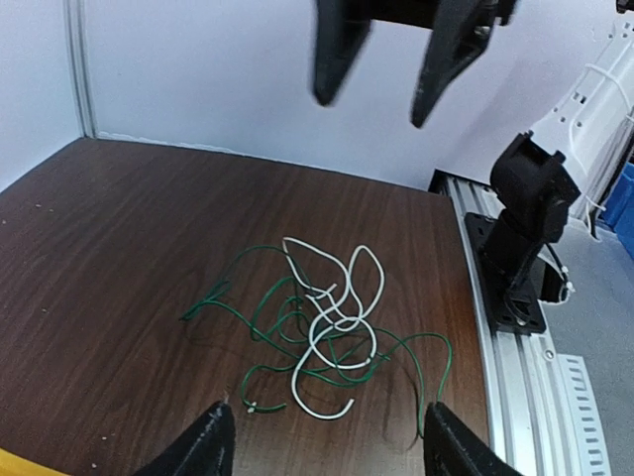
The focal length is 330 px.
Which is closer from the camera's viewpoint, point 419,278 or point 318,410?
point 318,410

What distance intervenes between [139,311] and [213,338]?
0.076 metres

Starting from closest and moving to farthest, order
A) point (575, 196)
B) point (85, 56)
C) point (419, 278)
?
point (575, 196), point (419, 278), point (85, 56)

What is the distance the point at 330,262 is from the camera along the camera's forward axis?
0.340 m

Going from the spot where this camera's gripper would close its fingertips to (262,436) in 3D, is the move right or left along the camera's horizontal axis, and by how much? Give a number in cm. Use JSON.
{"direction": "left", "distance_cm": 4.4}

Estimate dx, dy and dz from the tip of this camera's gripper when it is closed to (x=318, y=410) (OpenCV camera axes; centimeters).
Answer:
(-0.6, 6.2, 12.7)

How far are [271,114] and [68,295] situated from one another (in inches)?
15.95

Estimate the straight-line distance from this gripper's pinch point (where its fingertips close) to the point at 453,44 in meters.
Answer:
0.136

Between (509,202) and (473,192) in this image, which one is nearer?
(509,202)

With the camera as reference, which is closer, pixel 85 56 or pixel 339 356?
pixel 339 356

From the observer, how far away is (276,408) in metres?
0.217

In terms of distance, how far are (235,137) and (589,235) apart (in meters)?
0.656

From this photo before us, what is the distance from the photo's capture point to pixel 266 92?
49.3cm

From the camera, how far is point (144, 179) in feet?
1.375

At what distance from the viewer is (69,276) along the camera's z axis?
0.894ft

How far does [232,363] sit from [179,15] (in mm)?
529

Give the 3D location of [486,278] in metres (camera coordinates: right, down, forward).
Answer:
(0.177, 0.032, 0.336)

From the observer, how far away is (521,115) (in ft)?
1.441

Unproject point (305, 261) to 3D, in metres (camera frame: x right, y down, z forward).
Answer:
(-0.020, 0.013, 0.337)

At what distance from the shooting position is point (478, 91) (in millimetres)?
433

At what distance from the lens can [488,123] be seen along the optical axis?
1.513ft

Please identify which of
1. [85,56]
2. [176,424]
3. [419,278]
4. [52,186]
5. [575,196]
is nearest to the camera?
[176,424]

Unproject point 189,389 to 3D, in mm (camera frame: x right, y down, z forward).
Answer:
(-100, 103, 217)

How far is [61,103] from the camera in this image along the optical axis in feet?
1.551

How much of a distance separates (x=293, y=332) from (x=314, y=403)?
6.5 centimetres

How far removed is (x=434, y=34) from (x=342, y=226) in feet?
0.964

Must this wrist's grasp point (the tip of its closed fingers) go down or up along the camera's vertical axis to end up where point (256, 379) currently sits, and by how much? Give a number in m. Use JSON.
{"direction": "down", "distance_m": 0.044}
